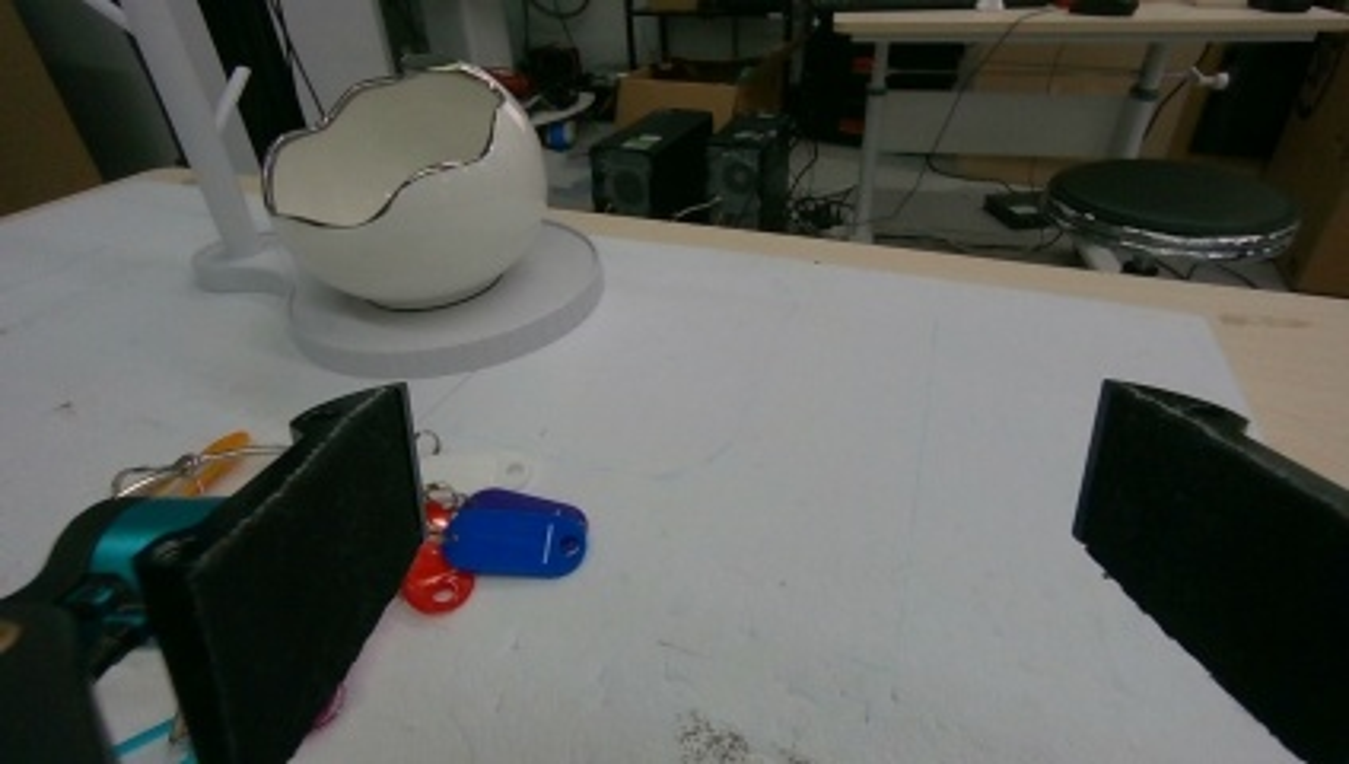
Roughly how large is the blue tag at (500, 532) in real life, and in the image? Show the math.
True size ≈ 4.4 cm
Edges: (447, 530), (583, 537)
Size in pixels = sqrt((583 - 447)^2 + (537 - 530)^2) = 136 px
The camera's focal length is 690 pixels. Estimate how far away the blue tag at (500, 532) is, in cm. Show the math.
Distance from the camera = focal length * true size / size in pixels = 690 * 4.4 / 136 = 22.3 cm
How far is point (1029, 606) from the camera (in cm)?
20.9
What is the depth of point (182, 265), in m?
0.439
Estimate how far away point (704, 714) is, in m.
0.184
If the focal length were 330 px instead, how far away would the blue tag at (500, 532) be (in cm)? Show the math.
Distance from the camera = focal length * true size / size in pixels = 330 * 4.4 / 136 = 10.7 cm
